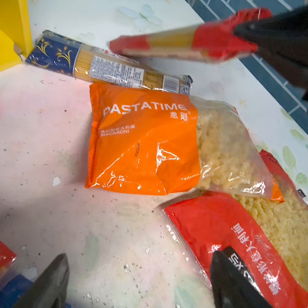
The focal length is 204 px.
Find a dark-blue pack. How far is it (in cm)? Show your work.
Location: (107, 66)
Opposite edges: (35, 46), (189, 90)
Span in the image = sqrt((189 - 35)**2 + (90 - 46)**2) = 160 px
True span ~ 26.5 cm
Depth = focal length * true span / span in the image = 204 * 26.5 / 160 = 33.8 cm
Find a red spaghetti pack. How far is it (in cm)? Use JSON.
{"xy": [186, 41], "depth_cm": 23.8}
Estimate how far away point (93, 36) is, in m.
0.419
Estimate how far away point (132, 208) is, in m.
0.270
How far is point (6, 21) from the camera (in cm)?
31.3
